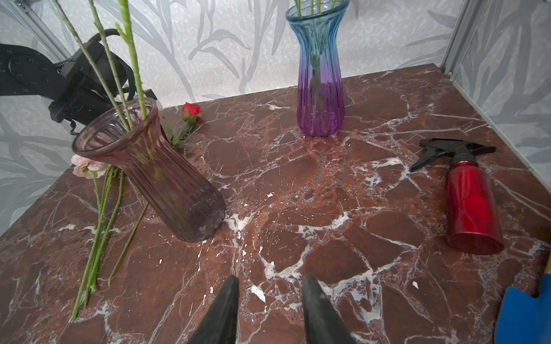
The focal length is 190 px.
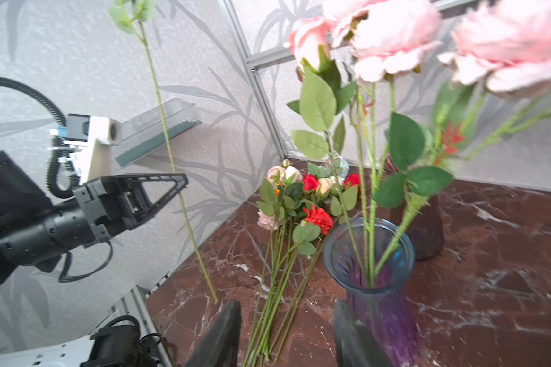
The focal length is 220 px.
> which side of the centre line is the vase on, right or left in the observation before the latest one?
left
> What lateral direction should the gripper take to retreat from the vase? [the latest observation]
left
